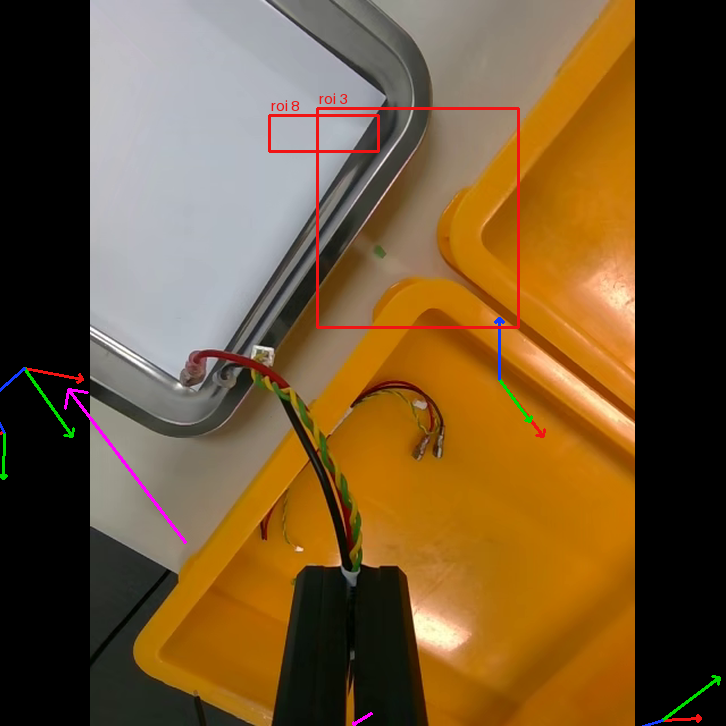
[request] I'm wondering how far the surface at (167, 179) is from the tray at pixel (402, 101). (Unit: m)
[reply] 0.138
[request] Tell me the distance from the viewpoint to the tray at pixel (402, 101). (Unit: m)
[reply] 0.230
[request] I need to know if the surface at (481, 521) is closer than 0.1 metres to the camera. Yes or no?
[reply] No
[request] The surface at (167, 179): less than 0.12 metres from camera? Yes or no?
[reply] No
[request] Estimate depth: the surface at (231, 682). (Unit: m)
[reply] 0.294
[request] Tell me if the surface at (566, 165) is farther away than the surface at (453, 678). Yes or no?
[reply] No
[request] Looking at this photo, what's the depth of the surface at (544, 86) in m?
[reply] 0.251
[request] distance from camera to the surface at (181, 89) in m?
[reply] 0.242
